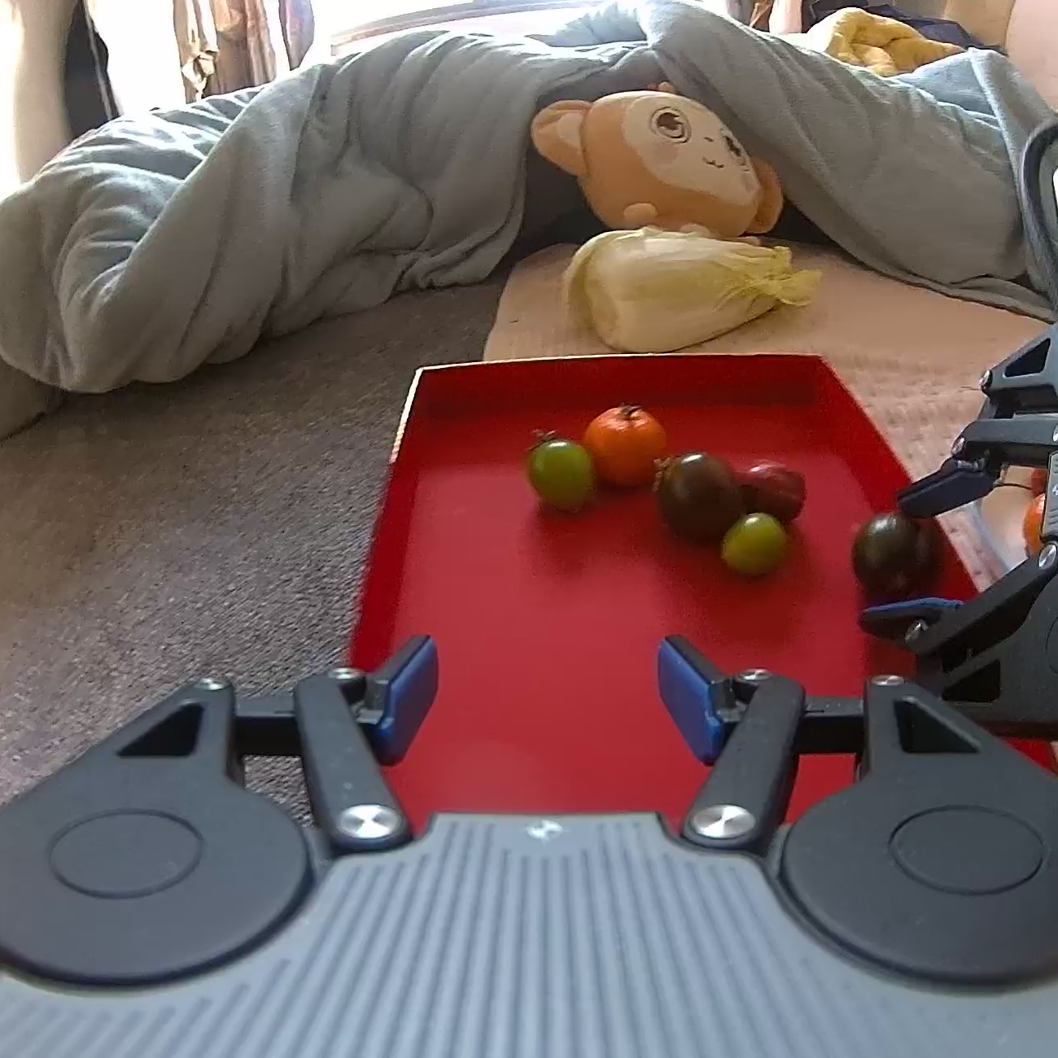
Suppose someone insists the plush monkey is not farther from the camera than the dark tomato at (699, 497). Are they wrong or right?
wrong
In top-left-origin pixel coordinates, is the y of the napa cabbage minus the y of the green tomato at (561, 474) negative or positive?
negative
